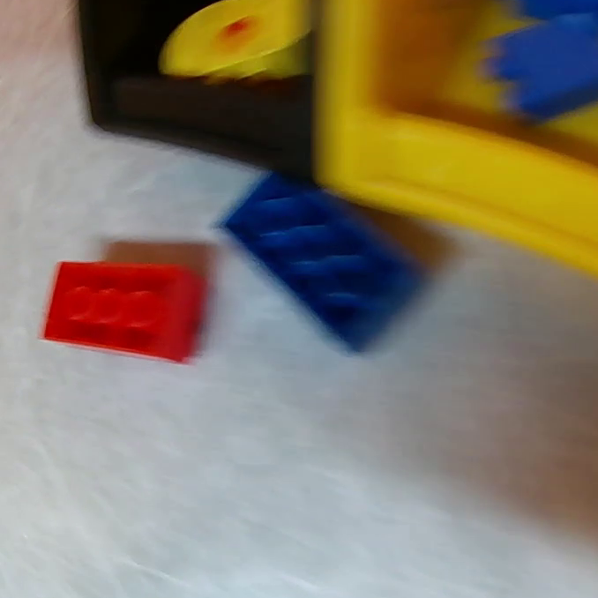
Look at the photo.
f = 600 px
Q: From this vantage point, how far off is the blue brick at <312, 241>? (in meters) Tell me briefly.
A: Estimated at 0.185m.
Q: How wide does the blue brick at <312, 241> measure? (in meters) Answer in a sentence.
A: That'd be about 0.031m.
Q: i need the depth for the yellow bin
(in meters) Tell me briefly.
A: About 0.153m.
